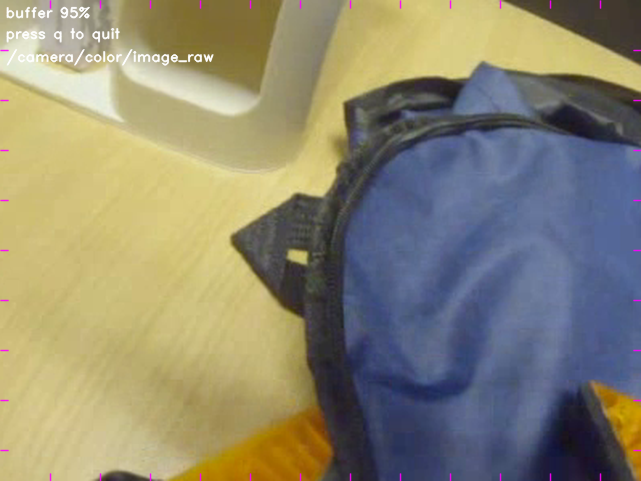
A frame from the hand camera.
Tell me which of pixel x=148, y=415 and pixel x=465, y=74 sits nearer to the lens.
pixel x=148, y=415
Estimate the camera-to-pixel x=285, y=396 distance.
About 198 millimetres from the camera.
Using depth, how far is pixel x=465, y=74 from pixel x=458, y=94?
I get 149 millimetres.
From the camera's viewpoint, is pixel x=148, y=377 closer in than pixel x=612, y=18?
yes
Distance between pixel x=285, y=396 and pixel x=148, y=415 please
It's about 56 millimetres.
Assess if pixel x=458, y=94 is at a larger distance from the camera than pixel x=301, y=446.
yes
